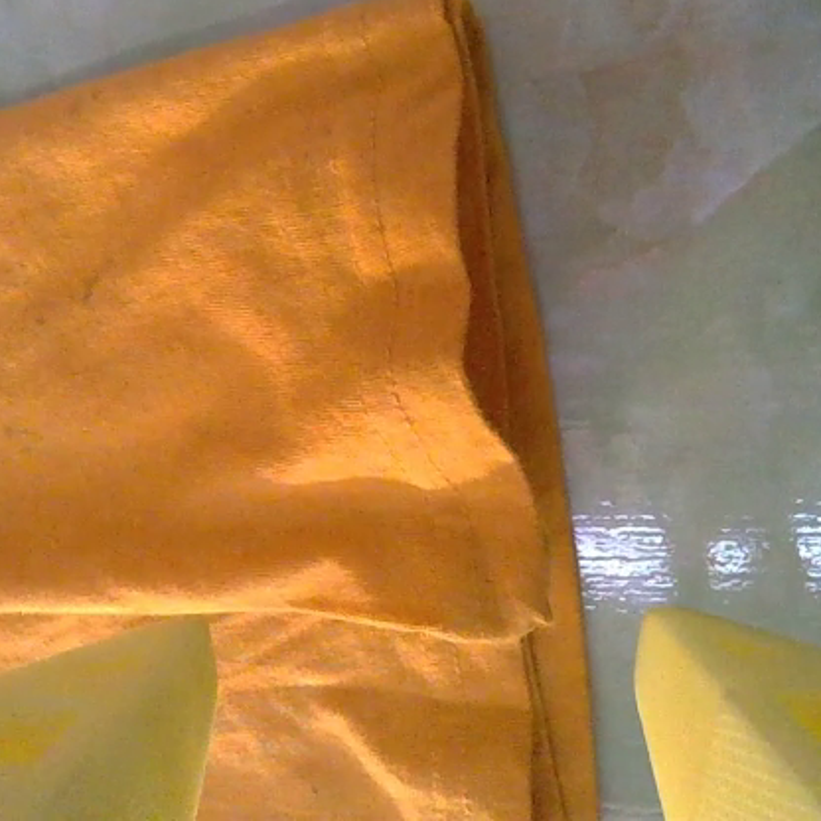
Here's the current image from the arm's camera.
<question>How far do I need to slide sideways to line up with the shirt at (72, 368)? A rough figure will do.</question>
<answer>left by 73mm</answer>
<question>Find the distance between the shirt at (72, 368) and the camera. A rough figure will do.</question>
<answer>160mm</answer>
